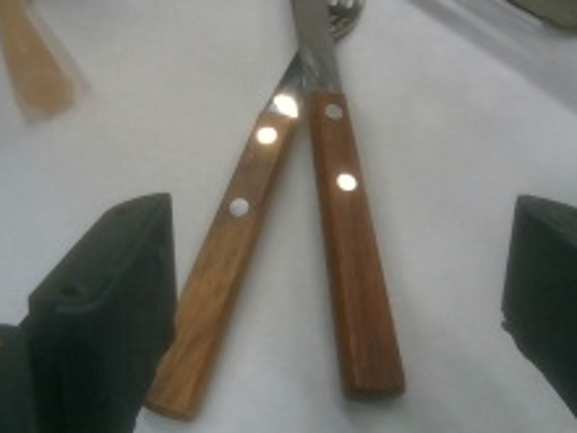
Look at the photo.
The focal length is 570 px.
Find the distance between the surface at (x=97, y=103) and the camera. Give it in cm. The depth is 21.5 cm.
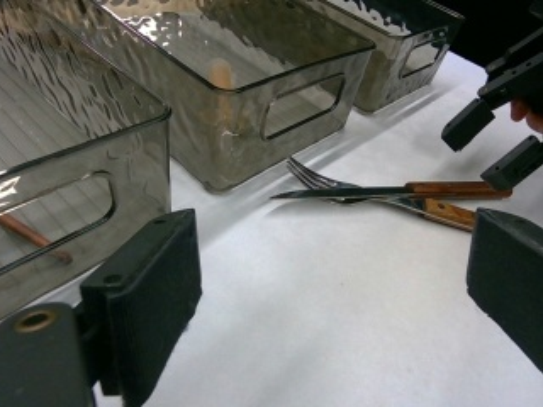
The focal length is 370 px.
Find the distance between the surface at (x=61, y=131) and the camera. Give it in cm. The depth is 26.0 cm.
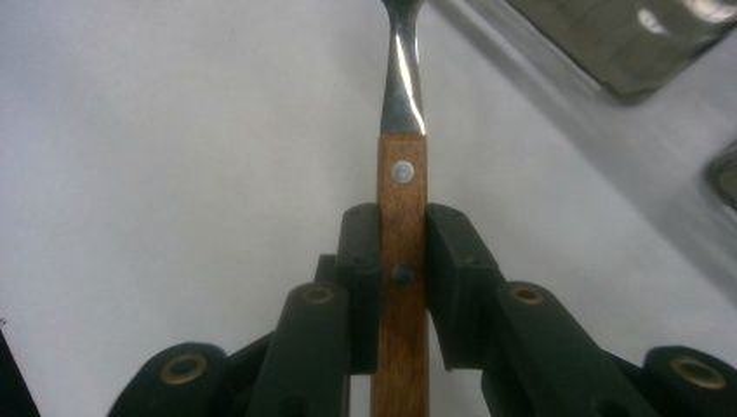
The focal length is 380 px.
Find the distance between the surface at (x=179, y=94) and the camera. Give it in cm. The depth is 16.2 cm.
